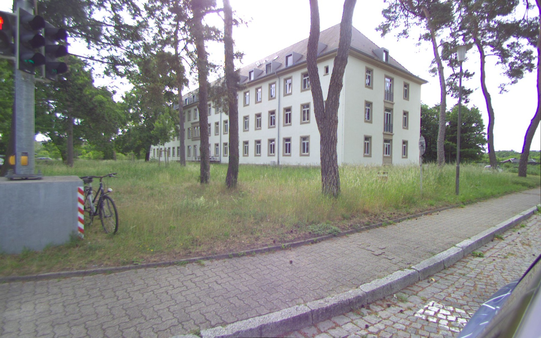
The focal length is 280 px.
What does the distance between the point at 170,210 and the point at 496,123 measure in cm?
3350

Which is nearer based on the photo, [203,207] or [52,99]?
[203,207]

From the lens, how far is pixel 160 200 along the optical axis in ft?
26.7

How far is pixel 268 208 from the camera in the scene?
6.79 m

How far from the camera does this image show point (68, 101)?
29.5 feet

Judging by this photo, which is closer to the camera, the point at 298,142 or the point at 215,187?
the point at 215,187

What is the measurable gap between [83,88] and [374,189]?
10.3m

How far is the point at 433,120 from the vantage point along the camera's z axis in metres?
72.3

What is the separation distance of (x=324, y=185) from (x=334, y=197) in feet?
1.64

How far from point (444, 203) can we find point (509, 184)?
413 inches

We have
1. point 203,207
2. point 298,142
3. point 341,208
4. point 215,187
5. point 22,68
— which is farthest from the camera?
point 298,142

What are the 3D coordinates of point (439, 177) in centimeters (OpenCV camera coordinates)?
(676, 44, 1095)

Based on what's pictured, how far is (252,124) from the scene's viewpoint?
38.9m

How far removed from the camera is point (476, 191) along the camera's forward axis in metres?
10.8

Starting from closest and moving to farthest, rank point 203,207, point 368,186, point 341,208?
point 341,208 → point 203,207 → point 368,186

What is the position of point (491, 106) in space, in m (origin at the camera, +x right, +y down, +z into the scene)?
(22.49, -5.70, 27.97)

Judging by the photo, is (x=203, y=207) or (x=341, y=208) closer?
(x=341, y=208)

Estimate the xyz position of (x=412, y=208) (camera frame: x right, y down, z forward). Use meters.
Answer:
(3.95, 1.12, 7.59)

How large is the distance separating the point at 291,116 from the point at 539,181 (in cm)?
2188

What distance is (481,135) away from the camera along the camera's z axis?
2545 inches

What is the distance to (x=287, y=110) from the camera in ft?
118

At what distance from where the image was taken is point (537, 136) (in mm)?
21485

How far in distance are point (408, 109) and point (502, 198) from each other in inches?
1041
